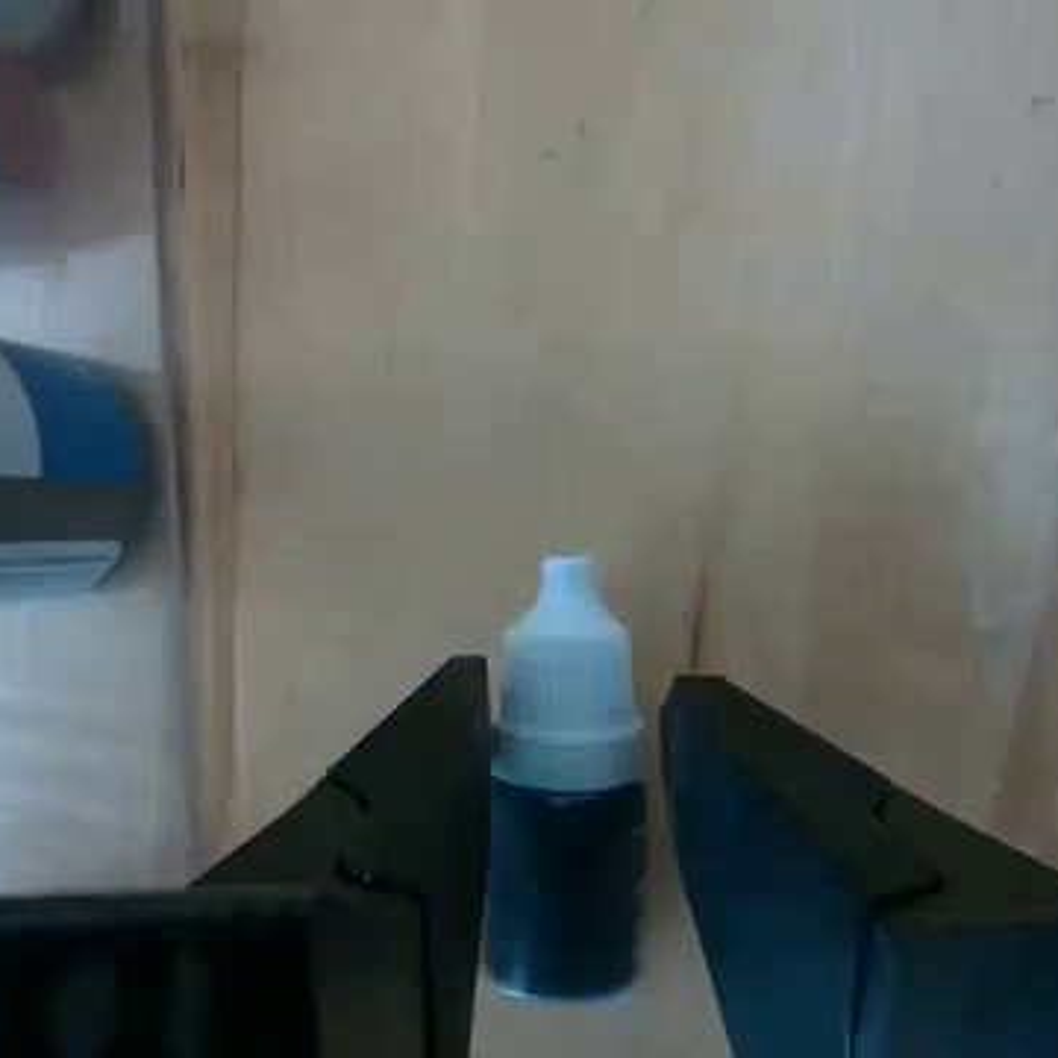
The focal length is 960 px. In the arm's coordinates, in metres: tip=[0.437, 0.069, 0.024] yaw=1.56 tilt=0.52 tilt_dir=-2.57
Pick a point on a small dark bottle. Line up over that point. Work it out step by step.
Small dark bottle: pixel (559, 794)
Where the gripper would land: (587, 704)
Gap right in the image ≈ -0.001 m
Gap up in the image ≈ -0.009 m
Image right, in the arm's axes = (cos(yaw), sin(yaw)) = (cos(1.56), sin(1.56)) = (0.011, 1.000)
Image up, in the arm's axes = (-sin(yaw), cos(yaw)) = (-1.000, 0.011)
Move = gap right · image right + gap up · image up = -0.001 · (0.011, 1.000) + (-0.009) · (-1.000, 0.011) = (0.009, -0.001) m
New position = tip + move = (0.437, 0.069) + (0.009, -0.001) = (0.446, 0.068) m
Length of the move = √(0.009² + (-0.001)²) = 0.009 m
Already lined up (within 0.02 m)? 0.009 < 0.02, so yes
